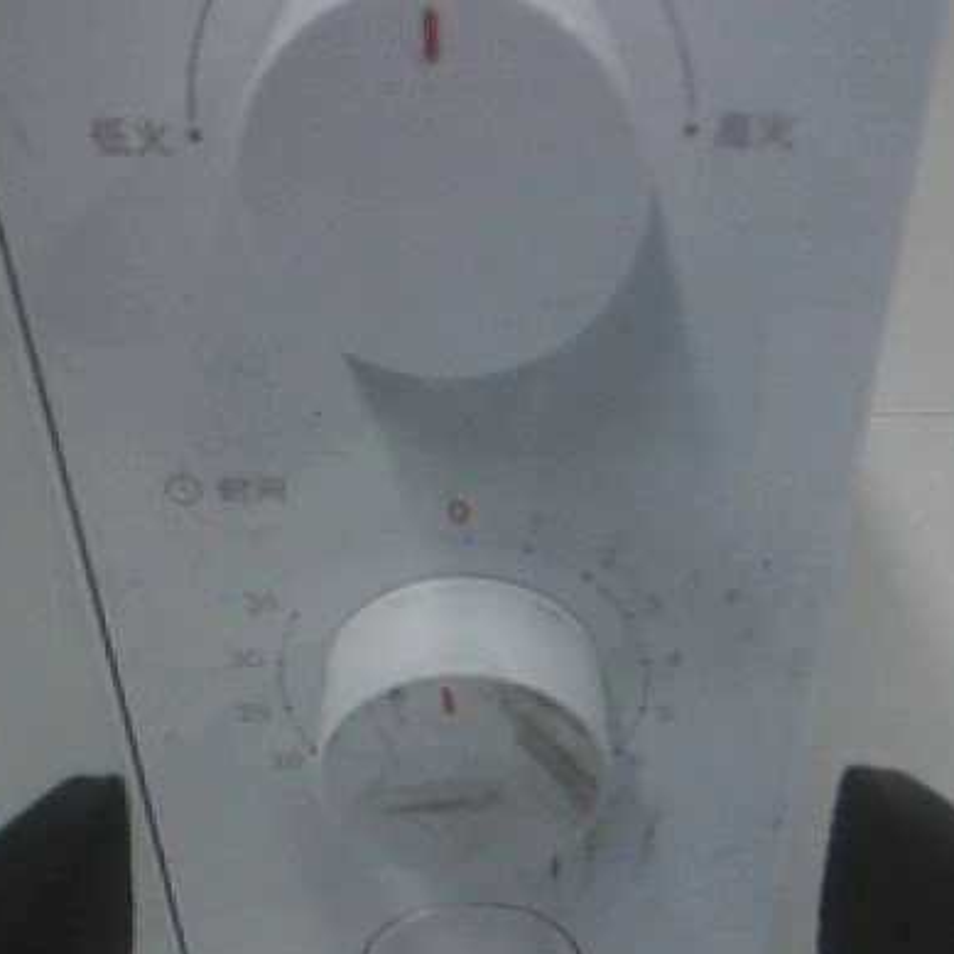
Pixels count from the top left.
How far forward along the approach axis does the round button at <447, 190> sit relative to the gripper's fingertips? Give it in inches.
0.3 inches
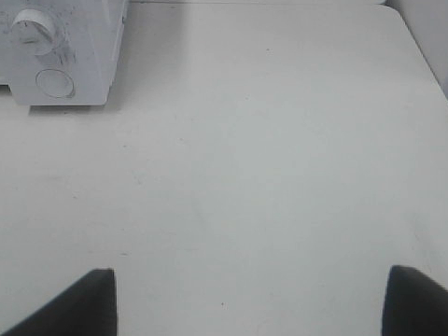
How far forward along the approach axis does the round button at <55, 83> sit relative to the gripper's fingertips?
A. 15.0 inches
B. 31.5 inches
A. 15.0 inches
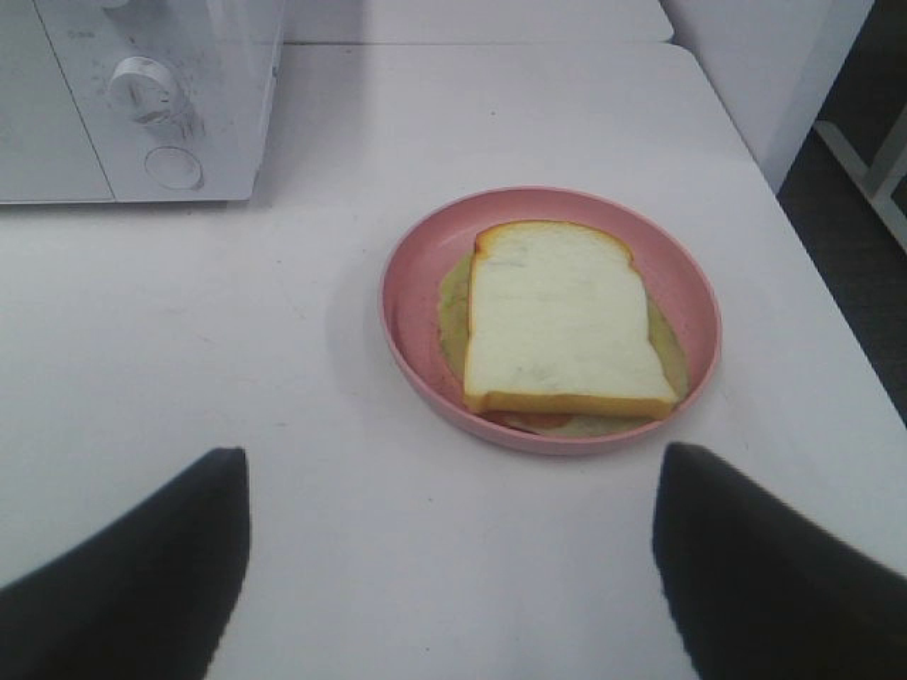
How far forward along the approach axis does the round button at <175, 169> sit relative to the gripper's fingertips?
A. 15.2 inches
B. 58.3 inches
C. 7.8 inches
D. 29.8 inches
A. 15.2 inches
